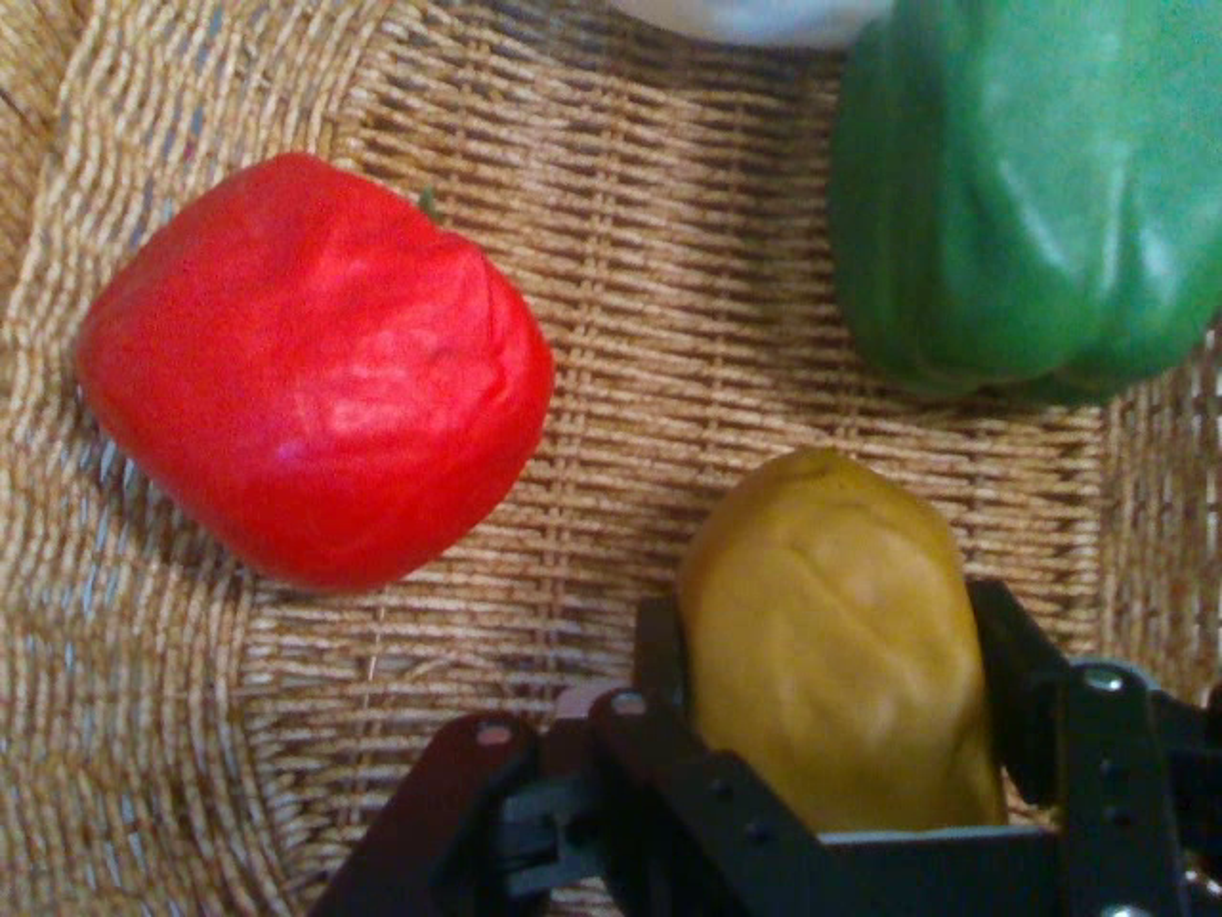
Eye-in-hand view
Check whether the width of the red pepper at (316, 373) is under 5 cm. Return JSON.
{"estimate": false}

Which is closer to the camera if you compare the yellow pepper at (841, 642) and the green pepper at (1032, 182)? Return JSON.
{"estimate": "yellow pepper"}

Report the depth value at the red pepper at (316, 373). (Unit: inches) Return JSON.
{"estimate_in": 7.1}

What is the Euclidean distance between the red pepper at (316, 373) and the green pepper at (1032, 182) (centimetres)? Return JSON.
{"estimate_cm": 12.3}

